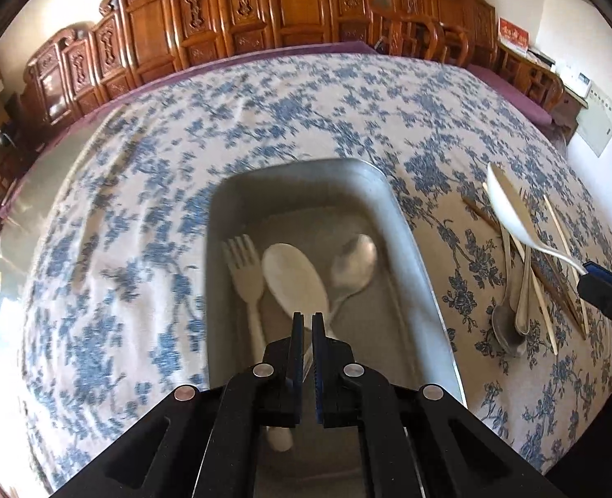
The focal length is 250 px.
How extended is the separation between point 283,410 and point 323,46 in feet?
4.02

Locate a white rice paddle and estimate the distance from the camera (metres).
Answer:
[297, 282], 0.165 metres

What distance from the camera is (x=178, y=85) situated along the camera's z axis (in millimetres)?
440

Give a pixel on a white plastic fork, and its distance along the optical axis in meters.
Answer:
[247,274], 0.182 meters

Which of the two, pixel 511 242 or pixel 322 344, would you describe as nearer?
pixel 322 344

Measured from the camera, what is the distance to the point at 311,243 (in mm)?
201

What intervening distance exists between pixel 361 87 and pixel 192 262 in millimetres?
379

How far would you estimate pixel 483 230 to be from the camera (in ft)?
0.67

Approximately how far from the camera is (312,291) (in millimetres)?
165

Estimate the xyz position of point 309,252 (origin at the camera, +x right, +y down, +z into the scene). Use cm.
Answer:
(0.2, 0.3, 19.7)

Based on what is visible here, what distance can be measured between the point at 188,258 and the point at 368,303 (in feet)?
0.50

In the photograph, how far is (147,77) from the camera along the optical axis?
0.85 m

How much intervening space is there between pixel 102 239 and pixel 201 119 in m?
0.22

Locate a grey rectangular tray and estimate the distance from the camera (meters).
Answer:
[412, 241], 0.137 meters

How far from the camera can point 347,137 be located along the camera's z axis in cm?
27.9

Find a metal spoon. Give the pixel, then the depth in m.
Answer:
(352,266), 0.188 m

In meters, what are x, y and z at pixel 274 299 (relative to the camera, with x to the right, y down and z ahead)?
(-0.023, 0.036, 0.179)

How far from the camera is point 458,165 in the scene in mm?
253

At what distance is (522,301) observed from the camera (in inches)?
6.40

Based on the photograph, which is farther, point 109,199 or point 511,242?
point 109,199

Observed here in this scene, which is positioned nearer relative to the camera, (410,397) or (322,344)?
(410,397)
